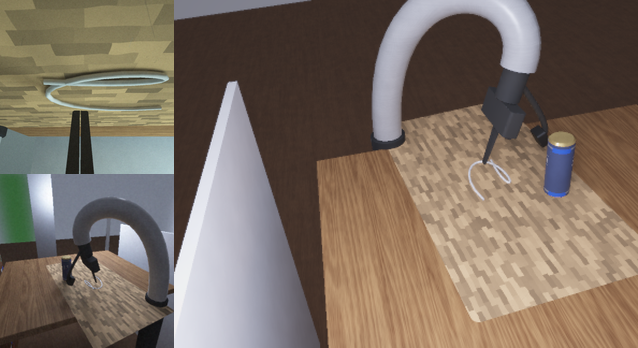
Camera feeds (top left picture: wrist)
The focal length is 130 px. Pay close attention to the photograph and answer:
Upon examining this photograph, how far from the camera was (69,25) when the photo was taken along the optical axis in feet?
0.206

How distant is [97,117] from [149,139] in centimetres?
51.5

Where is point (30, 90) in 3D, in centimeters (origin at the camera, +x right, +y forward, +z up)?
(-5.4, 12.4, -0.3)

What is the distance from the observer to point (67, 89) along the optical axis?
126 mm

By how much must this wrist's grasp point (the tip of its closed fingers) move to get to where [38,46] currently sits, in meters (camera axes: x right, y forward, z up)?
(-0.021, -0.051, 0.047)

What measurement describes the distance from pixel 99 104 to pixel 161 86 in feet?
0.232

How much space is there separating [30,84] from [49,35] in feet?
0.201

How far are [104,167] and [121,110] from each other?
1.597 feet

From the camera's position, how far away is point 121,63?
0.091 m

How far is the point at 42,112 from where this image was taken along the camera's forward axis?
19.1 centimetres

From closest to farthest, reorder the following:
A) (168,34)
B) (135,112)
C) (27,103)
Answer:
(168,34), (27,103), (135,112)

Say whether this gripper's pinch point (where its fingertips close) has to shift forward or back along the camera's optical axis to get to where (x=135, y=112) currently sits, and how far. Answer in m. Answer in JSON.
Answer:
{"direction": "forward", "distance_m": 0.078}

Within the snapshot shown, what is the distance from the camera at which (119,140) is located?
23.84 inches

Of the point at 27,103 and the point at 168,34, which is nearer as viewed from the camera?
the point at 168,34

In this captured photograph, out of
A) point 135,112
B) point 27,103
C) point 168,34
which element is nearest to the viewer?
point 168,34

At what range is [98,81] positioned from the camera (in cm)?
10.8

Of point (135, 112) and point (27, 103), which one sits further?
point (135, 112)

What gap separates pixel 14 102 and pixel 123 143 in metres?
0.565

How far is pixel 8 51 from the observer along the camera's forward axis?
0.253 feet

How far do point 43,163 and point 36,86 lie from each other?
1.779 feet

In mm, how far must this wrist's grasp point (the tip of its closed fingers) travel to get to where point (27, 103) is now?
74

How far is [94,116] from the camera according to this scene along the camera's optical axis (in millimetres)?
217

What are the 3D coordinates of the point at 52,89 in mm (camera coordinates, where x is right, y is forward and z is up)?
(-30, 114, -2)

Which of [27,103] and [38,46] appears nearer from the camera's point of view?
[38,46]

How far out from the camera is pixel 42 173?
0.522 meters

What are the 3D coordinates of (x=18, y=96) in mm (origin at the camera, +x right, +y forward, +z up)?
(-73, 139, -11)

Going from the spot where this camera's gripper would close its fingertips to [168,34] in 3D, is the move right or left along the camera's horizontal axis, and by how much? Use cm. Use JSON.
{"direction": "right", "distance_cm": 4.8}
